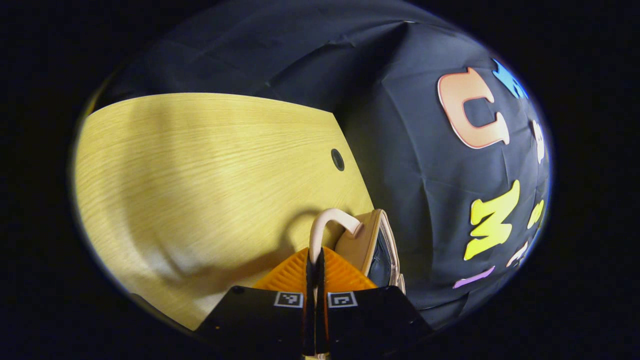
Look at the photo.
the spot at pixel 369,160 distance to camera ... 16 in
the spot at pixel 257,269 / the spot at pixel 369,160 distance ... 15 in
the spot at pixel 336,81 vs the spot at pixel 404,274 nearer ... the spot at pixel 336,81
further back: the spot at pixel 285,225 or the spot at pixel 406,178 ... the spot at pixel 406,178
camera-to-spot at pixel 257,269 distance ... 4 in
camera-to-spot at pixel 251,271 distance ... 4 in
